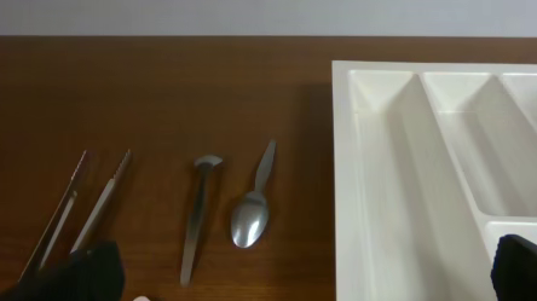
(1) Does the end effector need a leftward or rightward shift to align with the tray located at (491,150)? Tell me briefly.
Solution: Easy: right.
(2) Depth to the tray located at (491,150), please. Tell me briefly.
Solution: I'd say 38.8cm.
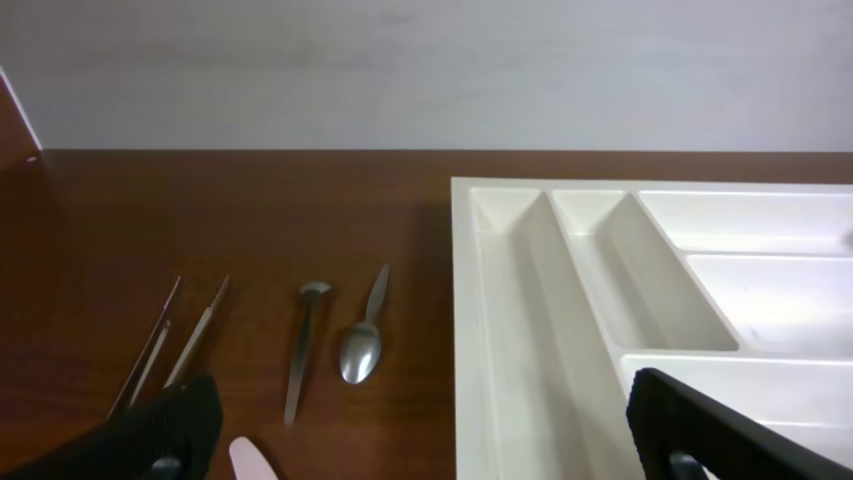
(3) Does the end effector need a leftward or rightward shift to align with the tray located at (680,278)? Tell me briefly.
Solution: Easy: right.
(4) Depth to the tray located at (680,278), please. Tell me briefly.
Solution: I'd say 32.4cm.
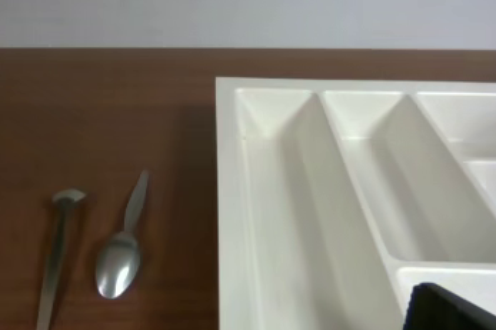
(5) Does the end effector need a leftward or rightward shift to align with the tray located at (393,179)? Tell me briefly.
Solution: Easy: right.
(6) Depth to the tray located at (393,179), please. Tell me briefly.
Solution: I'd say 39.6cm.
